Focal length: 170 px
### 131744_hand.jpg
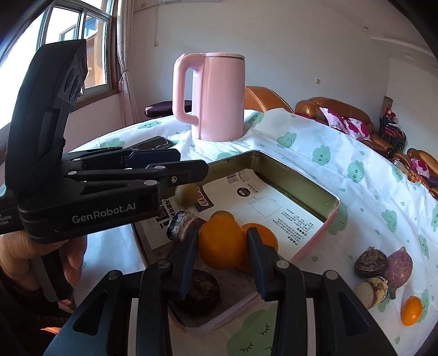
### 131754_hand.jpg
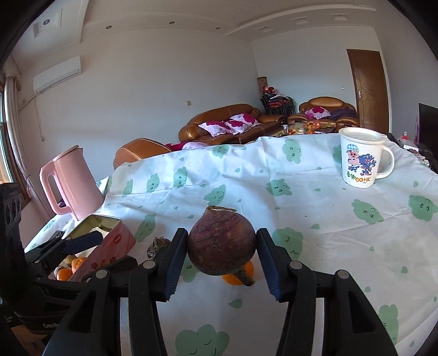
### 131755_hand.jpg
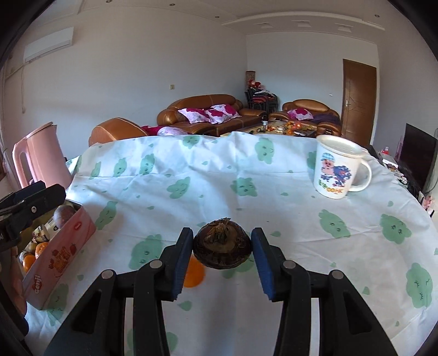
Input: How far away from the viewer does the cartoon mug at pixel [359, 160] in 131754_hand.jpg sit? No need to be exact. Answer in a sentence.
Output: The cartoon mug at pixel [359, 160] in 131754_hand.jpg sits 21 cm from the camera.
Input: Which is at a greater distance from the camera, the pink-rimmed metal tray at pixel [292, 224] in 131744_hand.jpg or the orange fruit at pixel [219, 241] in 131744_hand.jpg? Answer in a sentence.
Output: Given the pink-rimmed metal tray at pixel [292, 224] in 131744_hand.jpg and the orange fruit at pixel [219, 241] in 131744_hand.jpg, the farther one from the lens is the pink-rimmed metal tray.
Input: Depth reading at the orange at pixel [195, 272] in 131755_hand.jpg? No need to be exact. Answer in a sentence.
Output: The orange at pixel [195, 272] in 131755_hand.jpg lies at roughly 14 cm from the camera.
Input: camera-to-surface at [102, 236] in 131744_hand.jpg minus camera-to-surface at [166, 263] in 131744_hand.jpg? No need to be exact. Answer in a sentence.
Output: The depth offset of the surface at [102, 236] in 131744_hand.jpg relative to the surface at [166, 263] in 131744_hand.jpg is 8 cm.
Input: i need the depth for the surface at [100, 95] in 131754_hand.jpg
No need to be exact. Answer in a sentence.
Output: Along the camera's viewing axis, the surface at [100, 95] in 131754_hand.jpg is 168 cm out.
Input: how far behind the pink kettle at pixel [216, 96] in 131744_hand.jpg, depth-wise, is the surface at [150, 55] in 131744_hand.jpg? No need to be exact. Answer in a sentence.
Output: From the viewpoint, the surface at [150, 55] in 131744_hand.jpg is farther than the pink kettle at pixel [216, 96] in 131744_hand.jpg by approximately 119 cm.
